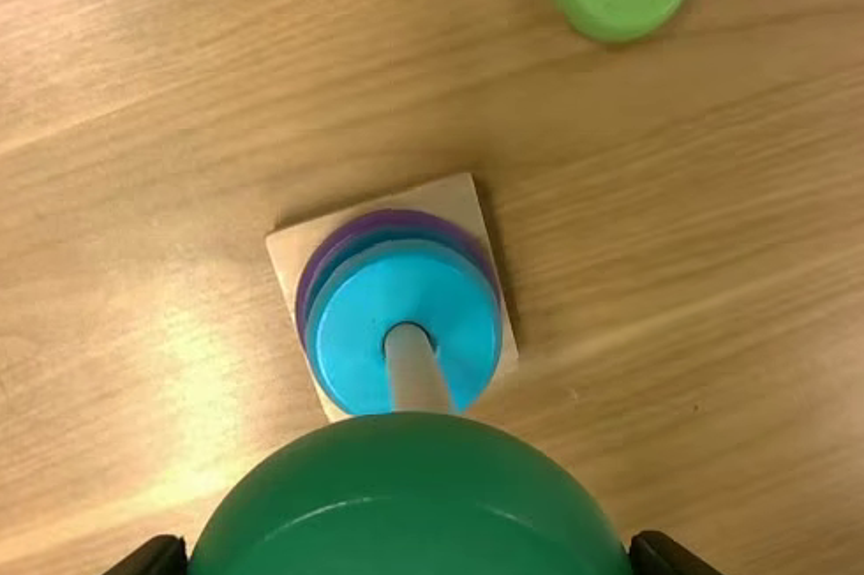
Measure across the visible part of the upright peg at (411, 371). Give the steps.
Physical size ≈ 1.3 cm
Edge pixels: (389, 377), (437, 365)
Apparent size = √((437 − 389)² + (377 − 365)²) = 49 px
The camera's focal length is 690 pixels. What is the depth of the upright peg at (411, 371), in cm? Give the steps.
Distance = focal length × physical size ÷ apparent size = 690 × 1.3 ÷ 49 = 18.3 cm
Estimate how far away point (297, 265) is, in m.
0.271
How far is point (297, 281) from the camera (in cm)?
27.3
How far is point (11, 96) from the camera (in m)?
0.268
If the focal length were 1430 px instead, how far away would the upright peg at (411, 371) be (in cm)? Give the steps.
Distance = focal length × physical size ÷ apparent size = 1430 × 1.3 ÷ 49 = 37.9 cm
